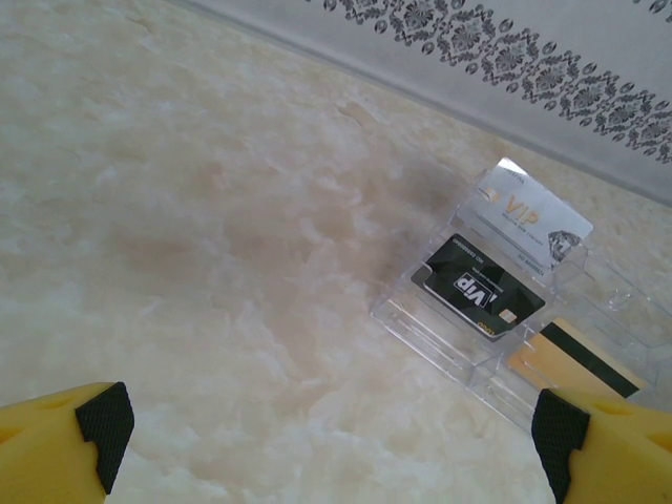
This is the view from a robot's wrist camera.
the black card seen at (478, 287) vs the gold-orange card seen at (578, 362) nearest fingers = The black card.
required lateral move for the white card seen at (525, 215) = Right.
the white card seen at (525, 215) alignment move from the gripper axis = Right 14.5cm, down 3.7cm.
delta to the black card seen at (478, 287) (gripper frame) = Right 11.1cm, down 8.7cm, forward 20.2cm.
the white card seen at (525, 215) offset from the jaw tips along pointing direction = 22.3cm.
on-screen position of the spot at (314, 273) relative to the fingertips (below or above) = Above.
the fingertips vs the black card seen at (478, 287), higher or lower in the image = Lower.
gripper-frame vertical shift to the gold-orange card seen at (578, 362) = Down 13.7cm.
